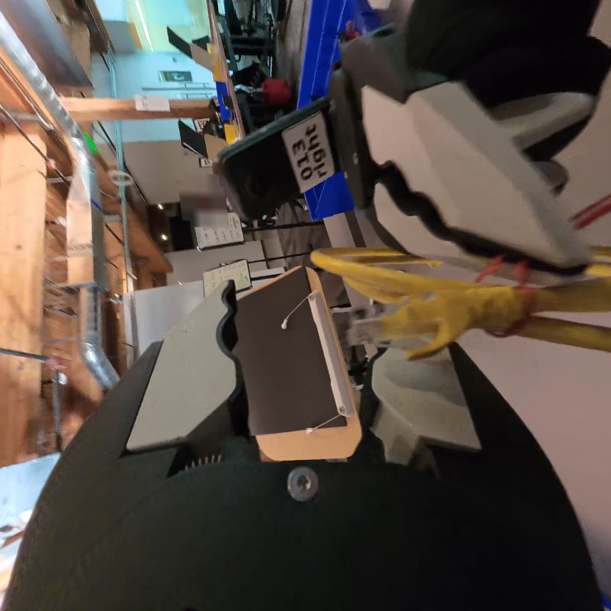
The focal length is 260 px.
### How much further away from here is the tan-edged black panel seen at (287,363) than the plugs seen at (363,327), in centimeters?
41.4 cm farther.

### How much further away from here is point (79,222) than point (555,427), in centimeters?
294.8 cm farther.

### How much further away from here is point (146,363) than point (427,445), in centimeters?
2.1 cm farther.

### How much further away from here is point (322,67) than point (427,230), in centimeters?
38.6 cm farther.

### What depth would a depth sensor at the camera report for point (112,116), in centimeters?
Its depth is about 358.6 cm.

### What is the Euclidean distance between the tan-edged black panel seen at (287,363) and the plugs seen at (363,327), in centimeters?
The distance is about 43.0 cm.

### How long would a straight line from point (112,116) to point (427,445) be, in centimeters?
About 520.1 cm apart.

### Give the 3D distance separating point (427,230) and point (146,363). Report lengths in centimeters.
Best guess: 10.4 cm.

